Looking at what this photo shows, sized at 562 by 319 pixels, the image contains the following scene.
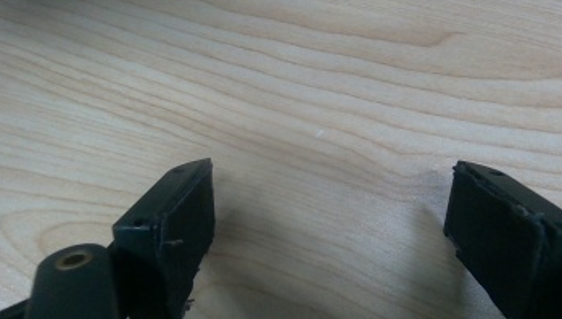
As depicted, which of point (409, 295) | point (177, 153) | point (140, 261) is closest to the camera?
point (140, 261)

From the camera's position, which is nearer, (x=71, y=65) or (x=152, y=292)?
(x=152, y=292)

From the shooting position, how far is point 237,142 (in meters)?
0.16

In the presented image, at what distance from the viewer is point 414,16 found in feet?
0.59

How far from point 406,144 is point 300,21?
0.08m

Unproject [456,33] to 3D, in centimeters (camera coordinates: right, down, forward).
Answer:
(8.9, -6.4, 17.4)

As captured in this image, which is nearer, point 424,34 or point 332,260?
point 332,260

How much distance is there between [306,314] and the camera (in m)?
0.13

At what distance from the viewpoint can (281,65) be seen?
0.17m

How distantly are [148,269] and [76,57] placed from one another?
0.505 feet

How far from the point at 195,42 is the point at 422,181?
0.421 ft

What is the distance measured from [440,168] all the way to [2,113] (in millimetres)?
204

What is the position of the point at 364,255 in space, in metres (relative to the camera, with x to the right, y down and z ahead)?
(0.033, 0.038, 0.135)

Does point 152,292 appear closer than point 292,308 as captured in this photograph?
Yes

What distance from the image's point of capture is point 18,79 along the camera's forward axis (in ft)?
0.59

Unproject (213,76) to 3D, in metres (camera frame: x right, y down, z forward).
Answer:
(-0.032, -0.040, 0.172)

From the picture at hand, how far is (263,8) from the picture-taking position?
18.6 centimetres

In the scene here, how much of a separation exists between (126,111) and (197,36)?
5.2 centimetres

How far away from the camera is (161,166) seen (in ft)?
0.51

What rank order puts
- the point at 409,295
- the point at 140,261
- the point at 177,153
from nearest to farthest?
the point at 140,261
the point at 409,295
the point at 177,153

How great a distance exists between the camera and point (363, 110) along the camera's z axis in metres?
0.16

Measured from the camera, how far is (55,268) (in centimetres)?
6.3

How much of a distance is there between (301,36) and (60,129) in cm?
12.4
